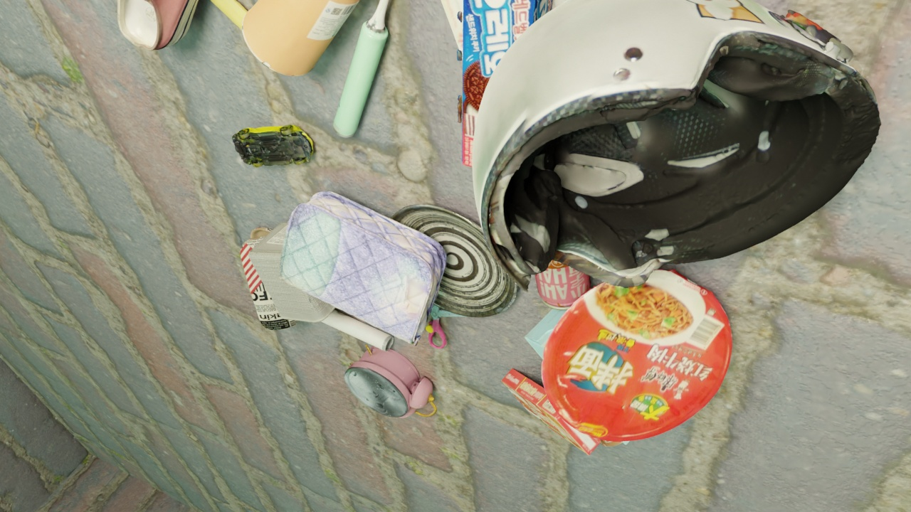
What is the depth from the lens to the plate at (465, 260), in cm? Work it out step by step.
Opposite edges: (417, 204), (490, 316)
Real size across the line of sight: about 16.1 cm
Size in the image = sqrt((490 - 417)^2 + (316 - 204)^2) = 134 px
Focal length: about 650 px
Depth = focal length * real size / size in the image = 650 * 16.1 / 134 = 78.1 cm
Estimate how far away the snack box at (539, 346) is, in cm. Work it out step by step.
Opposite edges: (549, 311), (612, 445)
Real size across the line of sight: about 17.2 cm
Size in the image = sqrt((612 - 549)^2 + (445 - 311)^2) = 148 px
Depth = focal length * real size / size in the image = 650 * 17.2 / 148 = 75.5 cm
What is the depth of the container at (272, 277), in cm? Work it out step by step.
Opposite edges: (264, 235), (313, 322)
Real size across the line of sight: about 13.9 cm
Size in the image = sqrt((313 - 264)^2 + (322 - 235)^2) = 100 px
Depth = focal length * real size / size in the image = 650 * 13.9 / 100 = 90.3 cm
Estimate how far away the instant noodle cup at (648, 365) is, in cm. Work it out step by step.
Opposite edges: (543, 354), (731, 354)
Real size across the line of sight: about 19.3 cm
Size in the image = 731 - 543 = 188 px
Depth = focal length * real size / size in the image = 650 * 19.3 / 188 = 66.7 cm
